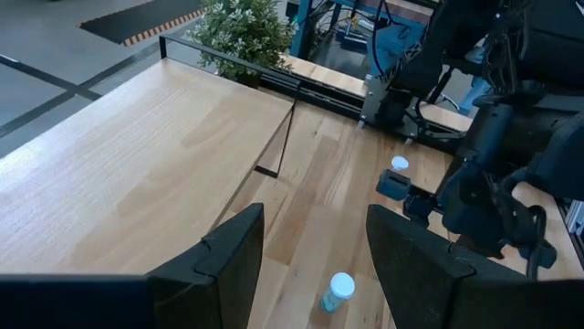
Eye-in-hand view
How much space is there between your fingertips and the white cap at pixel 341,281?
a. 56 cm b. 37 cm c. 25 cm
c
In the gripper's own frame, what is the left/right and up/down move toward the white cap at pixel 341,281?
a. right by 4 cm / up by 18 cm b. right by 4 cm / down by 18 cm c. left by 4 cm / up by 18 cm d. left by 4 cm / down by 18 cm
b
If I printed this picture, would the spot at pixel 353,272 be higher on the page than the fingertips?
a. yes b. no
b
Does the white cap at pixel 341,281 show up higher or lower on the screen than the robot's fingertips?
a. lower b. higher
a
